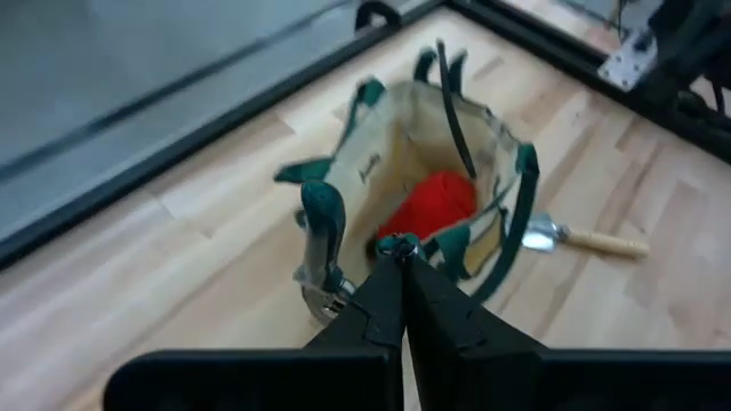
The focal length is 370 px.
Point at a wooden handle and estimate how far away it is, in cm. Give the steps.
Pixel: (597, 241)
Edge pixels: (563, 234), (648, 252)
Size in pixels = sqrt((648 - 563)^2 + (252 - 234)^2) = 87 px
Real size ≈ 9.6 cm
Distance = focal length * real size / size in pixels = 370 * 9.6 / 87 = 40.8 cm
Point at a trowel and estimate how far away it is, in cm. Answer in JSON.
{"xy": [546, 233], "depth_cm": 41.3}
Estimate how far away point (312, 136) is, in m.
0.487
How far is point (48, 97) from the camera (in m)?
1.589
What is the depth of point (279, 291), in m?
0.365
